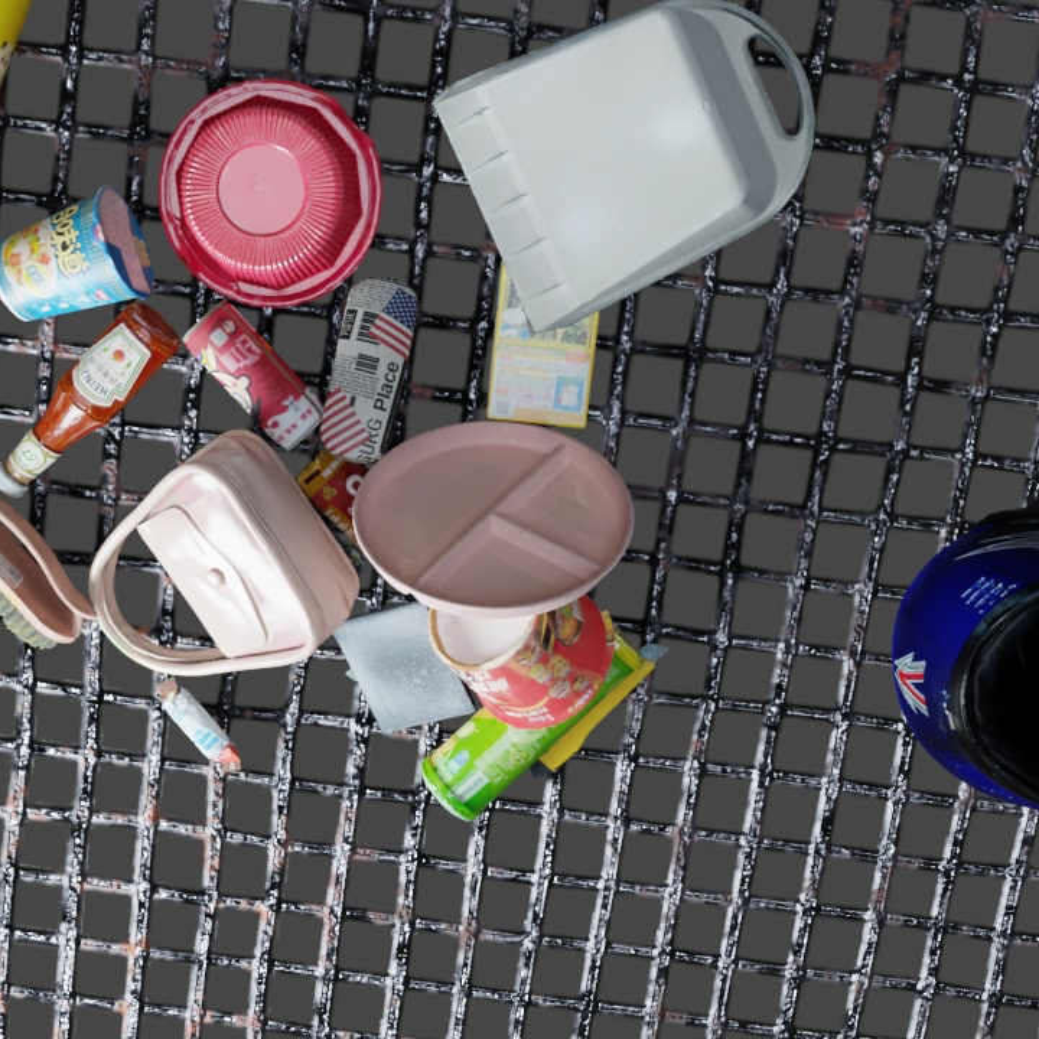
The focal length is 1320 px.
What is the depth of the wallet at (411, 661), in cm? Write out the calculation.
Endpoints: (373, 613), (427, 724)
Physical size ≈ 11.1 cm
Size in the image = √((427 - 373)² + (724 - 613)²) = 123 px
Distance = focal length × physical size / size in the image = 1320 × 11.1 / 123 = 119.1 cm
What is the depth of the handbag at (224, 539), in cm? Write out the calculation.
Endpoints: (121, 653), (312, 506)
Physical size ≈ 21.0 cm
Size in the image = √((312 - 121)² + (653 - 506)²) = 241 px
Distance = focal length × physical size / size in the image = 1320 × 21.0 / 241 = 115.0 cm
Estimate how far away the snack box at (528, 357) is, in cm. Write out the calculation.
Endpoints: (505, 268), (488, 418)
Physical size ≈ 13.0 cm
Size in the image = √((505 - 488)² + (418 - 268)²) = 151 px
Distance = focal length × physical size / size in the image = 1320 × 13.0 / 151 = 113.6 cm
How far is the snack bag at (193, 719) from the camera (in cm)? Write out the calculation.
Endpoints: (158, 681), (238, 771)
Physical size ≈ 11.0 cm
Size in the image = √((238 - 158)² + (771 - 681)²) = 120 px
Distance = focal length × physical size / size in the image = 1320 × 11.0 / 120 = 121.0 cm
